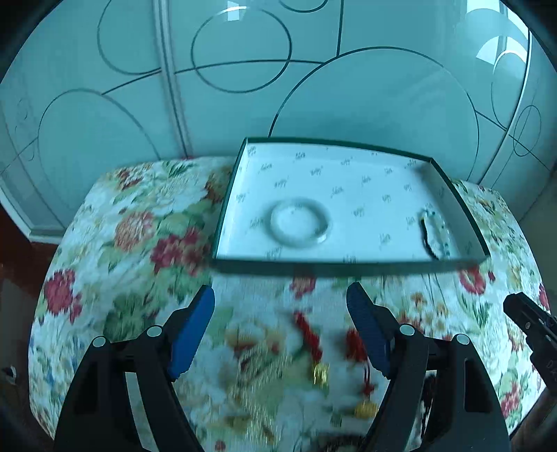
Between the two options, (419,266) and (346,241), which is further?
(346,241)

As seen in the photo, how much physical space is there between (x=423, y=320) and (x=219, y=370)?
19.9 cm

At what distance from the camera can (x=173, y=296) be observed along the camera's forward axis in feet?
0.60

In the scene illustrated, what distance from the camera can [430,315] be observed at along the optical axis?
17.1 cm

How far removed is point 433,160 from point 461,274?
0.21 meters

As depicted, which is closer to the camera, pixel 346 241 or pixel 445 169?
pixel 346 241

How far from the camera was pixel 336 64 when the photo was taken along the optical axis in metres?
0.24

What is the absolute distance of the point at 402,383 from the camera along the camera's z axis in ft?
0.15

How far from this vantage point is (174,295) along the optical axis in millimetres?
184

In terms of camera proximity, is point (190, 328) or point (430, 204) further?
point (430, 204)

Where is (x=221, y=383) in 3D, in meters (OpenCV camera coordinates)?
(-0.049, 0.123, 0.138)

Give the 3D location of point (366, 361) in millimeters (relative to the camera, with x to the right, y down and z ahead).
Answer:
(75, 112, 150)

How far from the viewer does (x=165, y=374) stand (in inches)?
2.01

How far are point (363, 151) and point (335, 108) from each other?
3.36 inches

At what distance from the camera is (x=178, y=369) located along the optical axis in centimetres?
6.1

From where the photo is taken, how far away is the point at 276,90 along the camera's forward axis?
27.8 cm

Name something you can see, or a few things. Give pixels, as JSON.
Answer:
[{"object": "pale translucent jade-like bangle", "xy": [299, 221]}]

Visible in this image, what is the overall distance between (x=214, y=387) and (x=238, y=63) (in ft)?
1.28
